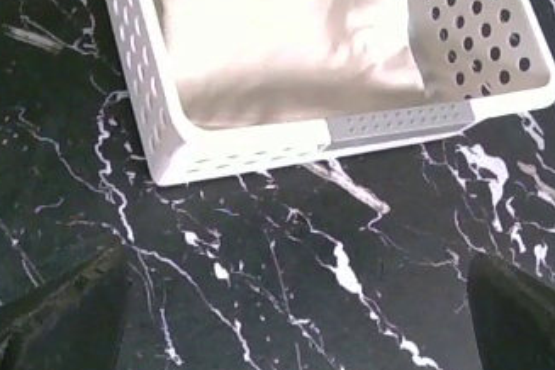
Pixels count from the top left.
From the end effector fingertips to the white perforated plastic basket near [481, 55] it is 27.5 centimetres.
